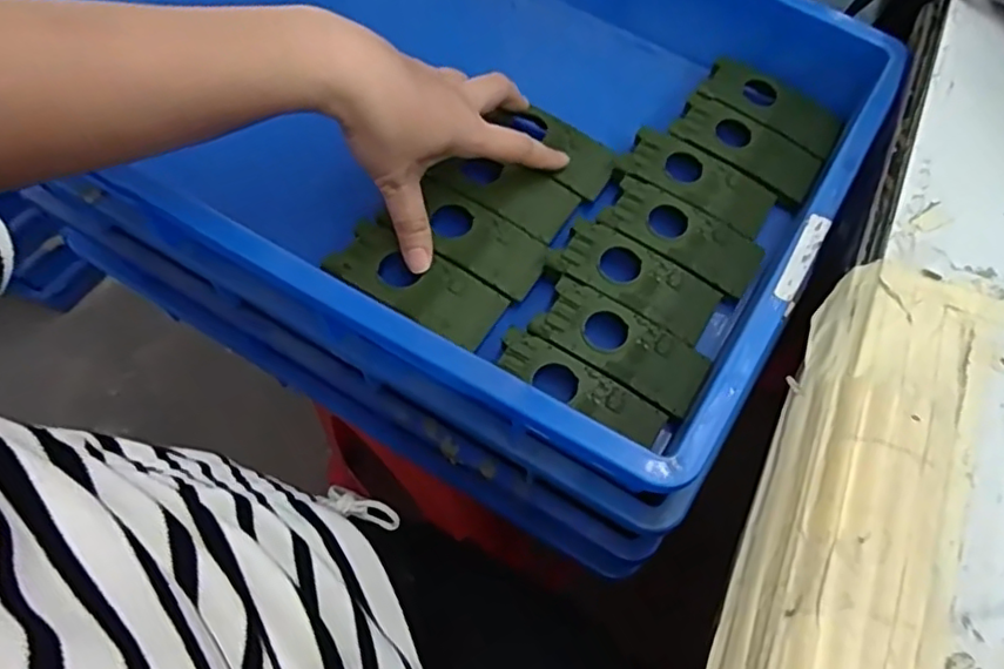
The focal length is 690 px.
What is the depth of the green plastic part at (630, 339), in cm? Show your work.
Edges: (553, 302), (699, 391)
Physical size ≈ 10.1 cm
Size in pixels = √((699 - 553)² + (391 - 302)²) = 171 px
Depth = focal length · physical size / size in pixels = 690 · 10.1 / 171 = 40.8 cm
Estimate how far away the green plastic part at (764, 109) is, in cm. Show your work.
Edges: (710, 69), (837, 140)
Physical size ≈ 10.5 cm
Size in pixels = √((837 - 710)² + (140 - 69)²) = 145 px
Depth = focal length · physical size / size in pixels = 690 · 10.5 / 145 = 50.0 cm
